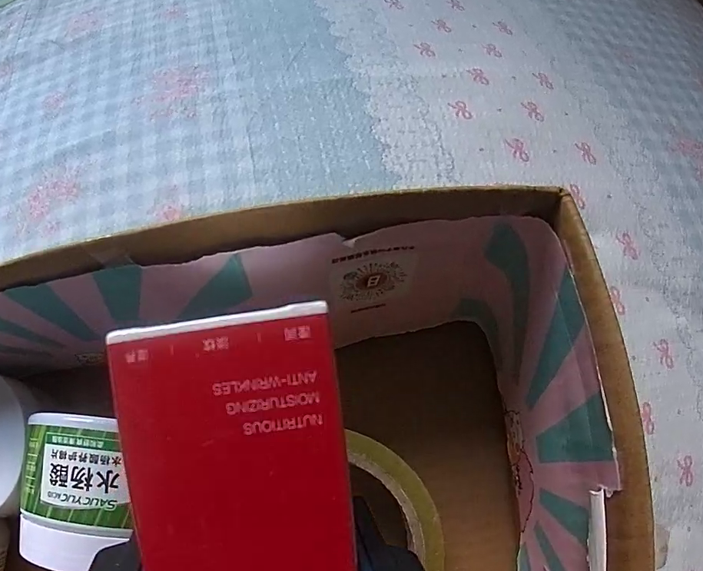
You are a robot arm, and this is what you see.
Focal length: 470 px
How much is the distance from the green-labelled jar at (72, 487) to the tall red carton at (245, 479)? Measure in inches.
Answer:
3.6 in
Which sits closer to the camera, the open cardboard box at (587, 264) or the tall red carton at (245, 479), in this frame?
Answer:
the tall red carton
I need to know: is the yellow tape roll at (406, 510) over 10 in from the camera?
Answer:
nope
